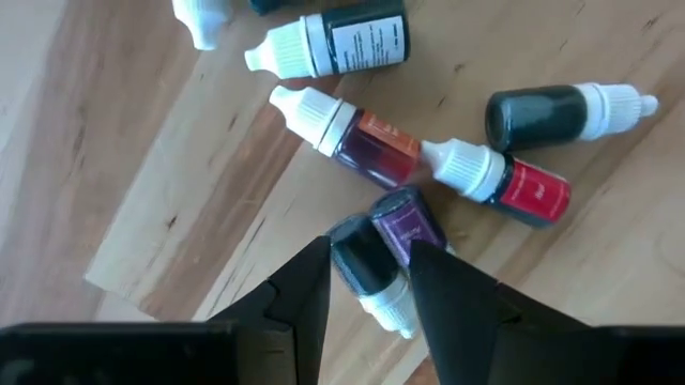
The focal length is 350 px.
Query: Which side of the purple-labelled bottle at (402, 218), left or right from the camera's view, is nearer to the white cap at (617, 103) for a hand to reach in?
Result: Right.
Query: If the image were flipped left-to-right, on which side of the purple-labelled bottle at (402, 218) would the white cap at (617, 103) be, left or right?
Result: Left.
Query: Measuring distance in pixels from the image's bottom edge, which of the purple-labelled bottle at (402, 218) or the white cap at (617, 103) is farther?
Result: The white cap.
